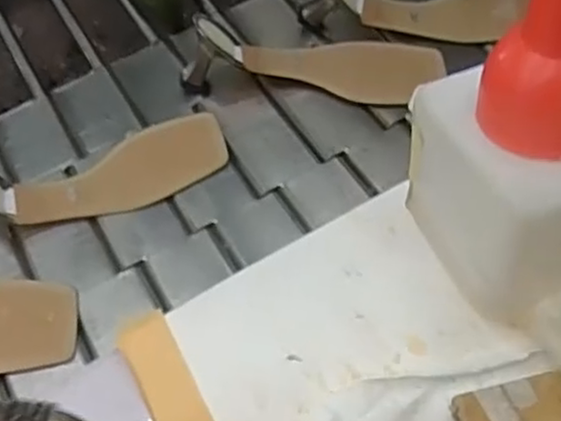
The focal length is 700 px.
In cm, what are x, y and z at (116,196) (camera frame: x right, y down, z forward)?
(-13.9, -1.2, 59.1)

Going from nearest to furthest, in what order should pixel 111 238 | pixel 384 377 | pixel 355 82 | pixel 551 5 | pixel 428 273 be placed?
pixel 551 5 < pixel 384 377 < pixel 428 273 < pixel 111 238 < pixel 355 82

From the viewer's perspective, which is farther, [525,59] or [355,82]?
[355,82]

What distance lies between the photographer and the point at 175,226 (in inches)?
22.52

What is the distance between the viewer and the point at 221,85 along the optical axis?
2.156 feet

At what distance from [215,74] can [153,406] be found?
1.122ft

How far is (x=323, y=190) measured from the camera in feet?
1.903

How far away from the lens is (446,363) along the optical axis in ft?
1.398

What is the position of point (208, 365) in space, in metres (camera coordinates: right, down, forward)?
(-0.045, 0.098, 0.439)

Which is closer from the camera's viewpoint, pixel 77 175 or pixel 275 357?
pixel 275 357

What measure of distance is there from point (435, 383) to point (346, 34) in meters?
0.429

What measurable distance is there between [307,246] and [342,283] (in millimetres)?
37

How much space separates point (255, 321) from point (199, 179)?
0.181 metres

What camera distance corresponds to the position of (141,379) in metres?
0.435

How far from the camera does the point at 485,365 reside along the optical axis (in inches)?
16.54

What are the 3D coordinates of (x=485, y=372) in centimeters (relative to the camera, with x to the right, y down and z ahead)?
(12.3, 9.7, 41.9)

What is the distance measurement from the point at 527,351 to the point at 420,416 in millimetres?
76

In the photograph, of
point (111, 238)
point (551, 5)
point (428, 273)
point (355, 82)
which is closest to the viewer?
point (551, 5)

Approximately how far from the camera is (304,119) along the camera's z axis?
620mm

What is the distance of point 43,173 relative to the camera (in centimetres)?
61.0

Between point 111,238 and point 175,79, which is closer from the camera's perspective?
point 111,238

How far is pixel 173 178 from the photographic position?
59.7 centimetres

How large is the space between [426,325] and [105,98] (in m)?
0.381
